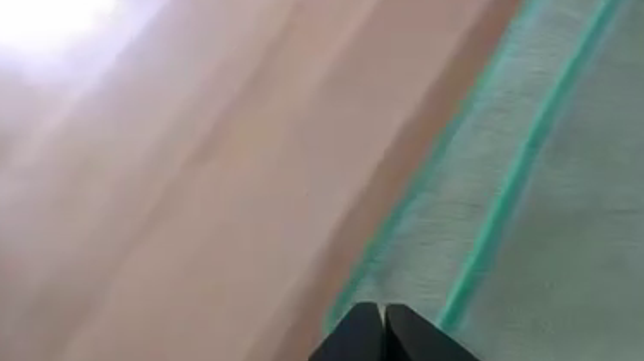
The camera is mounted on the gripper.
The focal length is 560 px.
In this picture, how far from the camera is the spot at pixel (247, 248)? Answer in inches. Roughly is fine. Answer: Approximately 9 inches.
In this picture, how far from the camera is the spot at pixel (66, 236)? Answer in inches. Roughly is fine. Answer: Approximately 9 inches.
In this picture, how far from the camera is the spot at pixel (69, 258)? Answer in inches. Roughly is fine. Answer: Approximately 9 inches.
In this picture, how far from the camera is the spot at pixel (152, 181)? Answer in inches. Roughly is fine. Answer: Approximately 9 inches.
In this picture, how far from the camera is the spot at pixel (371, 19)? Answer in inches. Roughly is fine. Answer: Approximately 10 inches.
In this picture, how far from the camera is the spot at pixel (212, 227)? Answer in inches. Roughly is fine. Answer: Approximately 9 inches.
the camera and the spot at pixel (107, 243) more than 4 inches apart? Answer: Yes.
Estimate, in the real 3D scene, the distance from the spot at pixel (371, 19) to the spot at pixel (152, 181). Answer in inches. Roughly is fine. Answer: 5 inches
